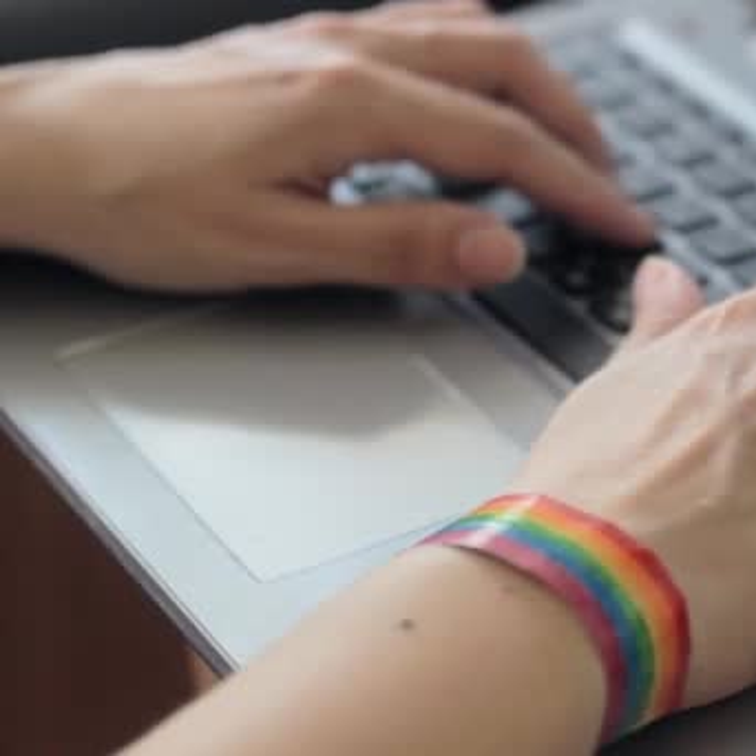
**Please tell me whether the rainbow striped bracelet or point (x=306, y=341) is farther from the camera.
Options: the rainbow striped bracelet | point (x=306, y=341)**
point (x=306, y=341)

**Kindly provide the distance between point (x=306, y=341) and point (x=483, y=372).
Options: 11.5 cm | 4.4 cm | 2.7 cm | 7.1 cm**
4.4 cm

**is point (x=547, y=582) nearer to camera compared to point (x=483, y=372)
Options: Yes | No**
Yes

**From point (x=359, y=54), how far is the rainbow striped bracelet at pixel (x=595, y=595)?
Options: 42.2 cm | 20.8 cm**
20.8 cm

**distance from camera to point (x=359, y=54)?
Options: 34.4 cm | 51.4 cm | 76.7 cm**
76.7 cm

